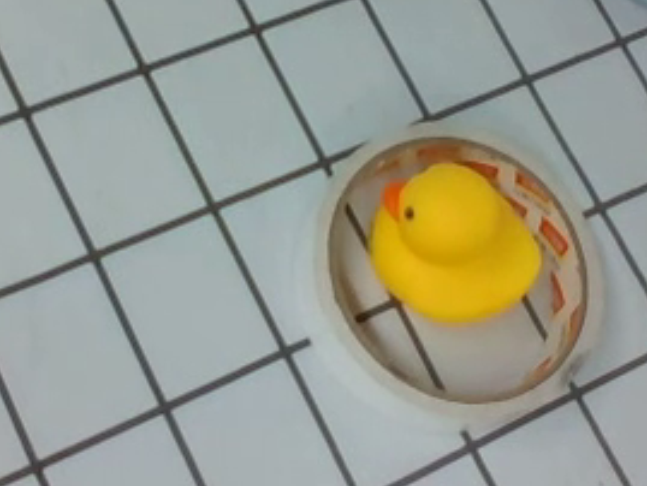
What's the camera's distance to the spot at pixel column 297, row 263? Use centimetres. Answer in JSON.
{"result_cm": 43.7}
Depth reading at the spot at pixel column 297, row 217? Use centimetres. Answer in JSON.
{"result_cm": 44.1}
Give me the range from the camera to the spot at pixel column 429, row 313. Use centimetres. Answer in JSON.
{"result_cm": 43.4}
how far between the spot at pixel column 297, row 217 and the spot at pixel column 429, row 313
Use centimetres. Answer in JSON.
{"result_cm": 4.9}
please estimate depth for the spot at pixel column 260, row 333
Use centimetres. Answer in JSON.
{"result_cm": 42.7}
Straight-line distance, the spot at pixel column 75, row 439 to the spot at pixel column 513, row 460? Use centimetres. Answer in JSON.
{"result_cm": 13.0}
Determine whether the spot at pixel column 75, row 439 is positioned at a distance of less than 30 cm from the camera. Answer in JSON.
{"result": false}
How far from the camera would you say the spot at pixel column 602, row 383 is? Use centimetres. Answer in JSON.
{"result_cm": 45.6}
